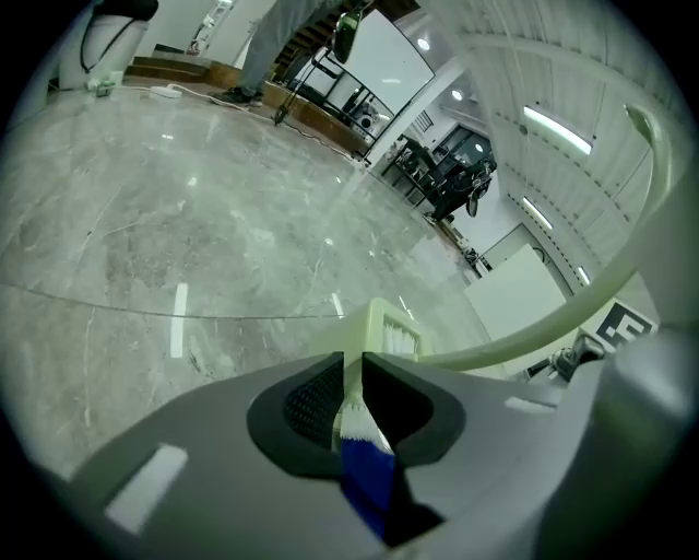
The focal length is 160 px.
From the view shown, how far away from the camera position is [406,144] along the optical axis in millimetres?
2422

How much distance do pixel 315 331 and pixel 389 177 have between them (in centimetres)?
351.3

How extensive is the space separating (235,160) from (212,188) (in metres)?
0.170

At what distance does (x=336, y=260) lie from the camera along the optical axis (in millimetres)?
340

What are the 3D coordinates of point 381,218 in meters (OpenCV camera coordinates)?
(0.146, -0.276, 0.768)

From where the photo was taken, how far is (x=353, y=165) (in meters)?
1.372

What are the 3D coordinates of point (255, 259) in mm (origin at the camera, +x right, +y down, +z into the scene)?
(-139, -22, 217)

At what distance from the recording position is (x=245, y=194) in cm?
28.0

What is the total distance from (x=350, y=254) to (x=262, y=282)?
0.727 feet

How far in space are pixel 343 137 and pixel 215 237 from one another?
2713 millimetres

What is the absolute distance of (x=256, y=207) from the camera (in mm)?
280

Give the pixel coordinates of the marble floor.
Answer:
(165, 220)

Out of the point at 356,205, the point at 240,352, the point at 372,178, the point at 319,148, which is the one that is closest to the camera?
the point at 240,352

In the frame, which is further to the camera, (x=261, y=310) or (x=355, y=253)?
(x=355, y=253)

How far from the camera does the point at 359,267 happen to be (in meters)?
0.377

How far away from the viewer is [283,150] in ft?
1.855

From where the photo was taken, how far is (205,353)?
0.119 meters

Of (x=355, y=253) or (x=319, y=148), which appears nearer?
(x=355, y=253)
